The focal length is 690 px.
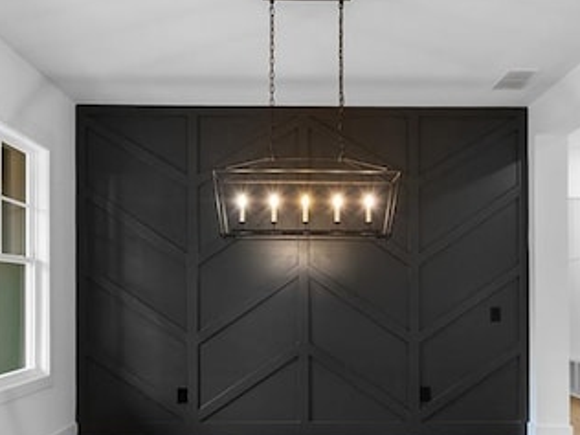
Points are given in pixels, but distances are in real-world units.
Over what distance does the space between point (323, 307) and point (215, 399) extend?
123 centimetres

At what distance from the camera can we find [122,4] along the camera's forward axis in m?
3.98

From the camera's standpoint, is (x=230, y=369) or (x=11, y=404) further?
(x=230, y=369)

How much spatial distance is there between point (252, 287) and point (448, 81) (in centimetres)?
232

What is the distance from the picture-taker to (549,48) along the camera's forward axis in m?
4.67

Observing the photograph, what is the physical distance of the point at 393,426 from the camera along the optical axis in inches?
230

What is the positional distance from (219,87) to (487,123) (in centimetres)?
239

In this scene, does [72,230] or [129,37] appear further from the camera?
[72,230]

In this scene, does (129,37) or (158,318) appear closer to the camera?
(129,37)

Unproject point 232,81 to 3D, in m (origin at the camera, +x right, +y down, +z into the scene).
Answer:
(-0.44, -1.03, 5.40)

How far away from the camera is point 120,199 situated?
20.0 feet

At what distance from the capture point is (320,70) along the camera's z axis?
5.14m

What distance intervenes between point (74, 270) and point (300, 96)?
7.95 feet

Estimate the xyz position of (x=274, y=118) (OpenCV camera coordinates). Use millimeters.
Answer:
(-136, -856, 6152)

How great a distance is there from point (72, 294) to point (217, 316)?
124 cm

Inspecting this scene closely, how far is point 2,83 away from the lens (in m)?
4.59

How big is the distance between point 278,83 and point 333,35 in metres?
1.09

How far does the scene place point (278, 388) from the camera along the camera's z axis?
589cm

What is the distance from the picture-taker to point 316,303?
597 centimetres

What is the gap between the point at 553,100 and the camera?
5550mm

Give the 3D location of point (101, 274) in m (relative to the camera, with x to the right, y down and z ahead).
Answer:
(-1.63, 0.50, 6.01)
